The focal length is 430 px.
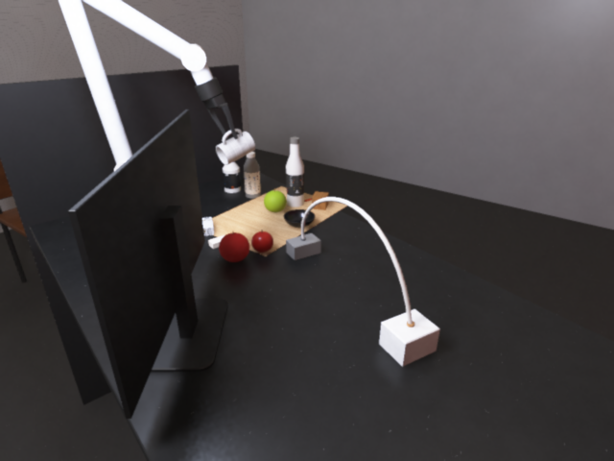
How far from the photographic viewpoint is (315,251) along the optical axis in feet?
3.867

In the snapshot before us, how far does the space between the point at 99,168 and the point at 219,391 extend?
106.5cm

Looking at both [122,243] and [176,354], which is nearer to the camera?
[122,243]

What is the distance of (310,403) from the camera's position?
0.738 metres

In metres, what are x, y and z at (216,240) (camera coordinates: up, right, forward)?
(-0.029, -0.259, 1.223)

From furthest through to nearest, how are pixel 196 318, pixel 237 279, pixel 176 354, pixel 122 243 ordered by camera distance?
1. pixel 237 279
2. pixel 196 318
3. pixel 176 354
4. pixel 122 243

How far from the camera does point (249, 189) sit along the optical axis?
152.4cm

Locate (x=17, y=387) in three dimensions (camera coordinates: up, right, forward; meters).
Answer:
(-0.692, -1.275, 1.889)

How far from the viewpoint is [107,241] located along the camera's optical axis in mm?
552

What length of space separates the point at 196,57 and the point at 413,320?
899 millimetres

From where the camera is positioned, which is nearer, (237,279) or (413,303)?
(413,303)

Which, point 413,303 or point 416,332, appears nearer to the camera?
point 416,332

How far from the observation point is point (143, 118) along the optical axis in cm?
153.9

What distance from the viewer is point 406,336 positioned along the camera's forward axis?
80.3 centimetres

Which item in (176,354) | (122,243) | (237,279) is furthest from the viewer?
(237,279)

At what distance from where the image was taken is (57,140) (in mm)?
1391

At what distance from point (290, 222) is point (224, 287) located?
339 mm

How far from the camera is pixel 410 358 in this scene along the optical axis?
81.5cm

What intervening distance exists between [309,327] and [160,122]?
41.54 inches

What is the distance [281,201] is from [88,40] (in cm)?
68.6

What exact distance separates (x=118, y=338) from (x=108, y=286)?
0.079m

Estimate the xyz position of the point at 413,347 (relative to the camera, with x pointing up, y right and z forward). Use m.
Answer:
(-0.219, 0.201, 0.805)

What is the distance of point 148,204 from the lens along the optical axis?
27.45 inches
